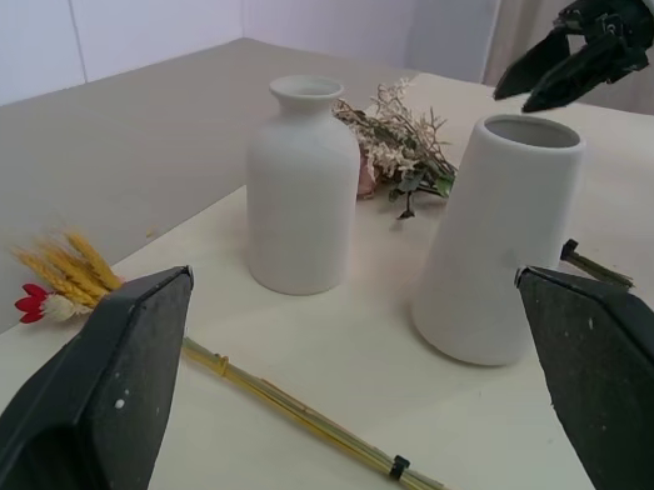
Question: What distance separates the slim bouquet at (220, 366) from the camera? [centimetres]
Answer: Approximately 27.4 centimetres.

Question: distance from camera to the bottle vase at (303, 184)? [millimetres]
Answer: Approximately 297 millimetres.

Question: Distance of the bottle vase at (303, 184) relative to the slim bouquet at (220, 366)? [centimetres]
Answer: Approximately 11.7 centimetres.

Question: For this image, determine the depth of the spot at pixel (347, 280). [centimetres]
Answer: Approximately 35.9 centimetres.

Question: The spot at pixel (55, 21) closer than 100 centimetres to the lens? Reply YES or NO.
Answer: YES.

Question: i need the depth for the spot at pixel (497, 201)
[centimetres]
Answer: Approximately 24.8 centimetres.

